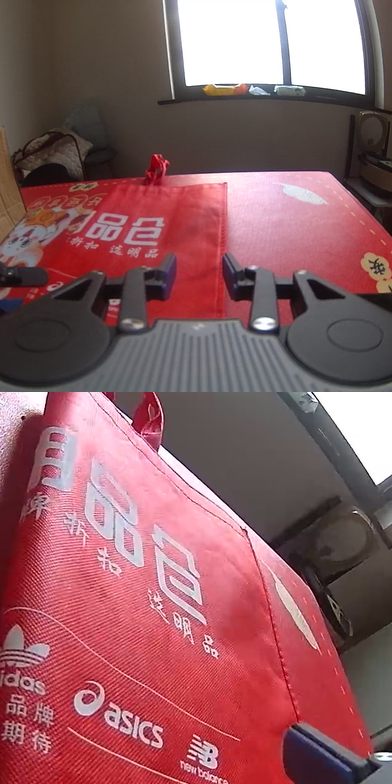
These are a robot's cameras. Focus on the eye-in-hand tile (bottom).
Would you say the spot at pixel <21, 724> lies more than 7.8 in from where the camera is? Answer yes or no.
no
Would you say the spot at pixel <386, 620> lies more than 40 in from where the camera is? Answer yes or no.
yes
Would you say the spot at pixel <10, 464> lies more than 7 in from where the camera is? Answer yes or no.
yes
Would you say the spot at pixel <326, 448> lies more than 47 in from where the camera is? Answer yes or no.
yes
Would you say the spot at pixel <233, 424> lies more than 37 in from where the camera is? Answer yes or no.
yes
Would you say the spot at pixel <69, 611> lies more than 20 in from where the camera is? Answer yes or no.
no
